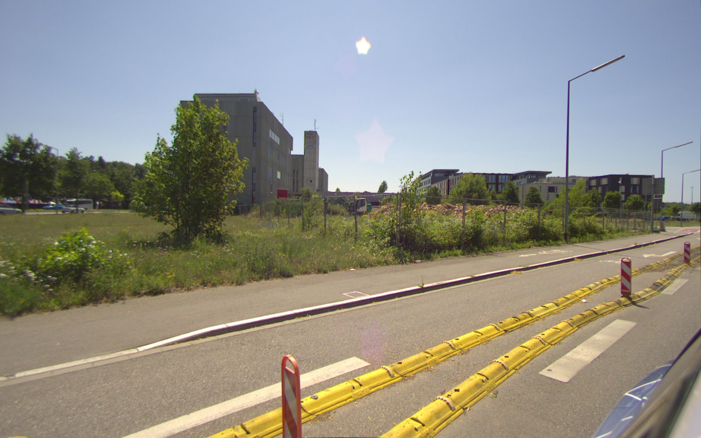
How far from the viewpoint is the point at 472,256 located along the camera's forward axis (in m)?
12.1

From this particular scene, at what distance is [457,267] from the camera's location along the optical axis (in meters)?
9.61

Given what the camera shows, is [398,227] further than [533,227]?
No

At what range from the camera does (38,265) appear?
5.97 m

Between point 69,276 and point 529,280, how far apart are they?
29.8ft

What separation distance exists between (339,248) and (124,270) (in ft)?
19.5

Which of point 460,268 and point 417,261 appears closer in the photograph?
point 460,268

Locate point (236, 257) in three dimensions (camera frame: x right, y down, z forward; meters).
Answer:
(-2.51, 0.94, 8.30)

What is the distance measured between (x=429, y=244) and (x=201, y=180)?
825 cm

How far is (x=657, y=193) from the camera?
33058 millimetres

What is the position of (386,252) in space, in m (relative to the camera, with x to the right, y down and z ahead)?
(1.15, 1.03, 10.32)

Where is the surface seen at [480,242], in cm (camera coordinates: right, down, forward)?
(523, 102, 1409)

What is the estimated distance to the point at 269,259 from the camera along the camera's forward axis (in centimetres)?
832

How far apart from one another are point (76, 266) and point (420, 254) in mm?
8521

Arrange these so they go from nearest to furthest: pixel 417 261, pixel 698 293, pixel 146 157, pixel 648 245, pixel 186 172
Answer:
pixel 698 293
pixel 417 261
pixel 146 157
pixel 186 172
pixel 648 245

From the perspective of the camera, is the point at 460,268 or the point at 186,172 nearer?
the point at 460,268

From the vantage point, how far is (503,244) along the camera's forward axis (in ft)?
49.4

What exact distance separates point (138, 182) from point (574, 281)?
14.0 m

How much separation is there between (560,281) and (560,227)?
13124mm

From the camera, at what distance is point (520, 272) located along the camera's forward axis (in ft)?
32.0

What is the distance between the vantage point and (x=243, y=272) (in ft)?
24.3

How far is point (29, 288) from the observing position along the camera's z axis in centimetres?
534

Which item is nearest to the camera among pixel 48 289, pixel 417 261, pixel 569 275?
pixel 48 289
